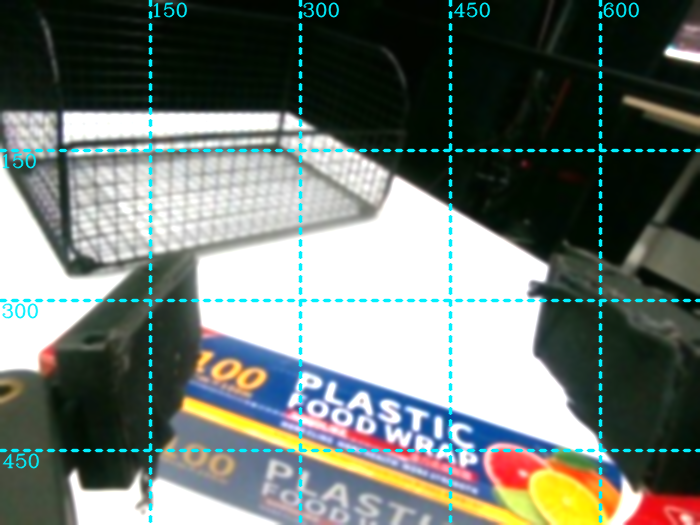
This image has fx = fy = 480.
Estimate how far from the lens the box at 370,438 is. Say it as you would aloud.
eight inches
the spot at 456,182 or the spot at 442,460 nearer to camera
the spot at 442,460
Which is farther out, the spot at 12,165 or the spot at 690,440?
the spot at 12,165
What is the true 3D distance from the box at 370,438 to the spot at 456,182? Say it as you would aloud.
eighty-three inches
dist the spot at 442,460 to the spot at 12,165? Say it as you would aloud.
eighteen inches
